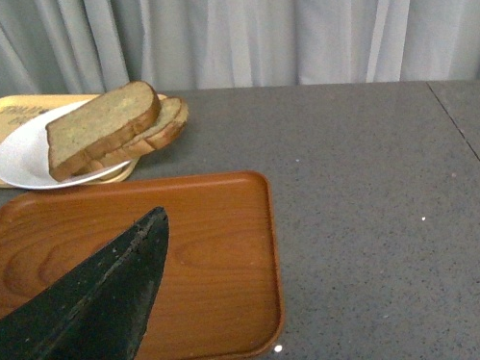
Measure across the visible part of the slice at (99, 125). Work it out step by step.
Physical size ≈ 14.6 cm
Edges: (48, 156), (155, 92)
Apparent size = √((155 − 48)² + (156 − 92)²) = 125 px
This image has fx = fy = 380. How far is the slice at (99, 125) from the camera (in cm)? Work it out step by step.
Depth = focal length × physical size / apparent size = 380 × 14.6 / 125 = 44.4 cm
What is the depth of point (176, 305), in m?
0.34
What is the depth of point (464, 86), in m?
0.69
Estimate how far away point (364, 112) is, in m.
0.62
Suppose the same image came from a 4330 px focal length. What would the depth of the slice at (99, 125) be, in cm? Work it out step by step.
Depth = focal length × physical size / apparent size = 4330 × 14.6 / 125 = 505.7 cm
